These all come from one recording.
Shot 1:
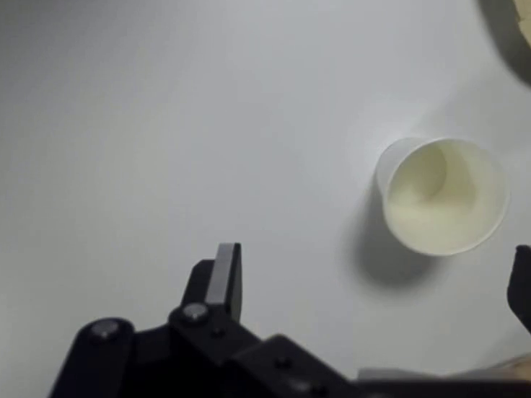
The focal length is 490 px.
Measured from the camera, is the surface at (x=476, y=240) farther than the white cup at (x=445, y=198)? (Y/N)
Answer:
N
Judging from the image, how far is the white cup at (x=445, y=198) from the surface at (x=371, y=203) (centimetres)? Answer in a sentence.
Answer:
They're about 5.8 cm apart.
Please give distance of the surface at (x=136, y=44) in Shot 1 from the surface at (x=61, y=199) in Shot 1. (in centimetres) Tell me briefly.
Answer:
Roughly 13.9 cm in a straight line.
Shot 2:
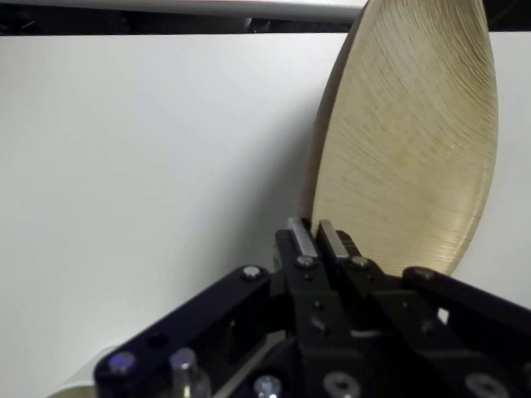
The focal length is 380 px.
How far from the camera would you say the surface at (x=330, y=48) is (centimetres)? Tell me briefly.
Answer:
Approximately 31.0 cm.
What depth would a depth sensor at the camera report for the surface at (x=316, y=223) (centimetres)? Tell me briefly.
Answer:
16.8 cm.
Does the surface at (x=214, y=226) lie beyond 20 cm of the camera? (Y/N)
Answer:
Y
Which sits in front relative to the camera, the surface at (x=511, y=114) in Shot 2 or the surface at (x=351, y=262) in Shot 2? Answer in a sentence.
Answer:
The surface at (x=351, y=262) in Shot 2 is nearer.
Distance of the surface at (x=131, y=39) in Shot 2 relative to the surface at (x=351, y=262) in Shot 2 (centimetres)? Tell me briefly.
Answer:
24.9 cm
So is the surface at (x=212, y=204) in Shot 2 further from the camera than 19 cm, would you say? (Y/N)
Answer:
Y
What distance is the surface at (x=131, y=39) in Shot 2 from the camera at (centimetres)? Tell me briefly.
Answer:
About 28.3 cm.
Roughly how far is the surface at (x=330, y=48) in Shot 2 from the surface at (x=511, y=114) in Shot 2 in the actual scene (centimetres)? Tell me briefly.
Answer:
16.4 cm
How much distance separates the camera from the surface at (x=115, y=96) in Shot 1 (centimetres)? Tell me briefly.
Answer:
38.4 cm, roughly.
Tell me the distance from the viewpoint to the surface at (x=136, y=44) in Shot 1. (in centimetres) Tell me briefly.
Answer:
Roughly 37.4 cm from the viewpoint.
